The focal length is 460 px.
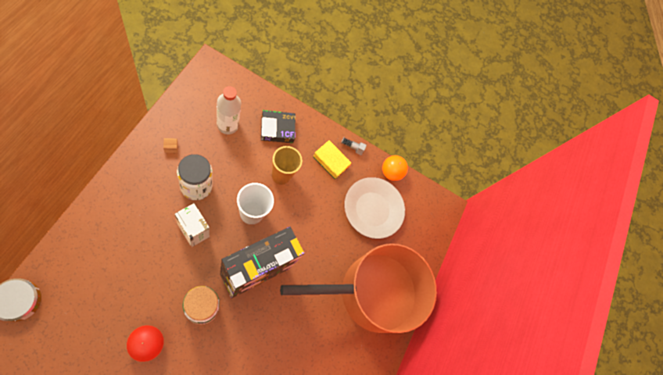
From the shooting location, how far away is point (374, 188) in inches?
48.51

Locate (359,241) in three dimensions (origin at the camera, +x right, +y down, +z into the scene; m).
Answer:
(0.072, 0.140, 1.183)

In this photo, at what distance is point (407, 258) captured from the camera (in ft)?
3.731

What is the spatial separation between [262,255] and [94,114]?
99.4 centimetres

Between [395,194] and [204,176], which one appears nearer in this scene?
[204,176]

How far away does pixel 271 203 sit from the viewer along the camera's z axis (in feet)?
3.439

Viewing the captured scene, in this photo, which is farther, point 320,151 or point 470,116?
point 470,116

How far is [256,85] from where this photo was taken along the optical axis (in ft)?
4.124

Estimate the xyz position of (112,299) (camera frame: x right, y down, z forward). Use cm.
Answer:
(-47.8, 24.5, 100.3)

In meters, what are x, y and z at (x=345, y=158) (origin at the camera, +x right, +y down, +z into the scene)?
(0.036, -0.078, 1.215)

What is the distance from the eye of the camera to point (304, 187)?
47.04 inches

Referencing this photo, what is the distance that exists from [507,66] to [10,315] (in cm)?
258.1

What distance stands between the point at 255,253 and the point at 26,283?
48.4 cm

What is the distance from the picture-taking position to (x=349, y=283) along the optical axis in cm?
106.4

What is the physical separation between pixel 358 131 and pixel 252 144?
1.138 metres

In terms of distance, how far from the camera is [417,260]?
3.629 ft

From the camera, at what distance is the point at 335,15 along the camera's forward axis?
247.0 cm

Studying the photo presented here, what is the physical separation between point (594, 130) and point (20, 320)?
3.940 feet

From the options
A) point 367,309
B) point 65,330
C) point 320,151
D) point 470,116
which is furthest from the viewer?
point 470,116

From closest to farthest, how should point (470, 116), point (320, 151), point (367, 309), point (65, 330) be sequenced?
point (65, 330), point (367, 309), point (320, 151), point (470, 116)

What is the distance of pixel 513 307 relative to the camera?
0.792 meters

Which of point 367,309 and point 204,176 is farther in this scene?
point 367,309

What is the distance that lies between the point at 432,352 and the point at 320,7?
78.87 inches
